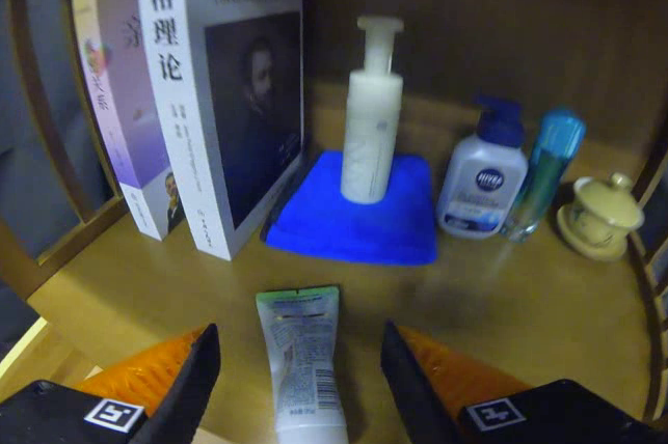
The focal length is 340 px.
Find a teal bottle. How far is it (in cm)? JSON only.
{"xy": [543, 170], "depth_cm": 21.4}
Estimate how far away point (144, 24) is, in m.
0.150
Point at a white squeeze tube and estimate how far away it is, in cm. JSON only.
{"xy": [302, 376], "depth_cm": 15.6}
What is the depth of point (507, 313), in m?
0.204
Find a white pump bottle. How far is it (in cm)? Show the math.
Location: (372, 113)
Opposite edges: (346, 107), (399, 112)
Span in pixels = √((399 − 346)² + (112 − 107)²) = 53 px
True span ≈ 4.0 cm
Depth = focal length × true span / span in pixels = 340 × 4.0 / 53 = 25.7 cm
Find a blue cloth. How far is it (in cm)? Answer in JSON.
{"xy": [356, 225], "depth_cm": 26.1}
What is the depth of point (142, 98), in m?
0.209
